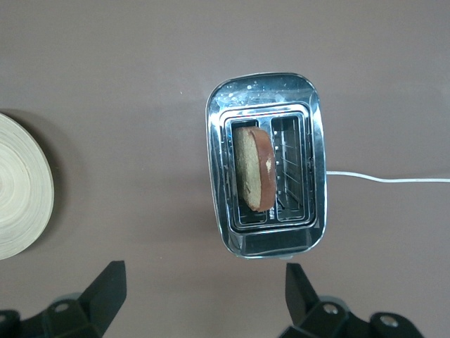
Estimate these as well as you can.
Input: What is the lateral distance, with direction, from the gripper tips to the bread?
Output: About 1.8 inches to the right.
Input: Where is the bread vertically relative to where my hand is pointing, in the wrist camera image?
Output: It's 1.7 inches up.
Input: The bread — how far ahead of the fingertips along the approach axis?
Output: 6.6 inches.
